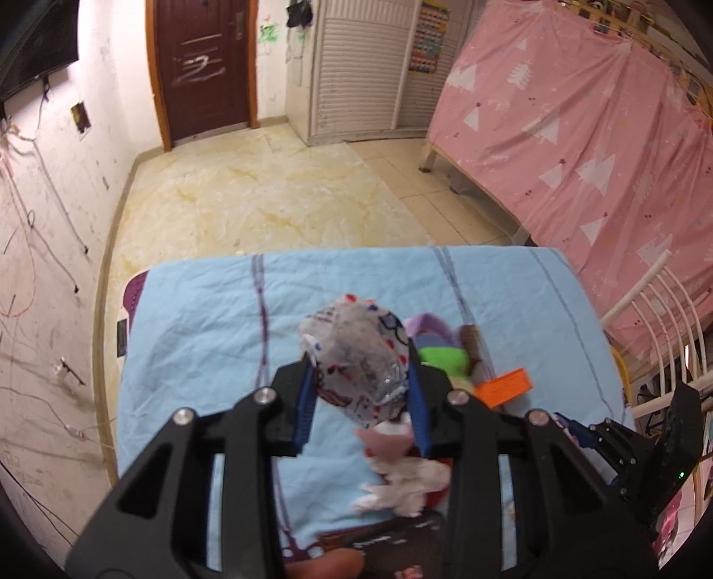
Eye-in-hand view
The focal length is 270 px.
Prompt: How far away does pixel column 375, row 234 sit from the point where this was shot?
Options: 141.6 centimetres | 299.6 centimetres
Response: 141.6 centimetres

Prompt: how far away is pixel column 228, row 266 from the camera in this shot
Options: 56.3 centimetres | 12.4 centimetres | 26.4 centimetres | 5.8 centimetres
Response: 26.4 centimetres

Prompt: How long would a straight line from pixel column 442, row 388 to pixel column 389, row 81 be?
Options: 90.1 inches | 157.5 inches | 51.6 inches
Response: 90.1 inches

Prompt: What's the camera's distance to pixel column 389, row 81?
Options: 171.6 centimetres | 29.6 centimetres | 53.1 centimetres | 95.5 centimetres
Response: 171.6 centimetres

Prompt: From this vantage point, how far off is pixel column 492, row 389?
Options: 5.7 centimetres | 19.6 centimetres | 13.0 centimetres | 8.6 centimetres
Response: 19.6 centimetres

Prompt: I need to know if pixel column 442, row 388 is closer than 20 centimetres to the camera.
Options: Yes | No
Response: Yes

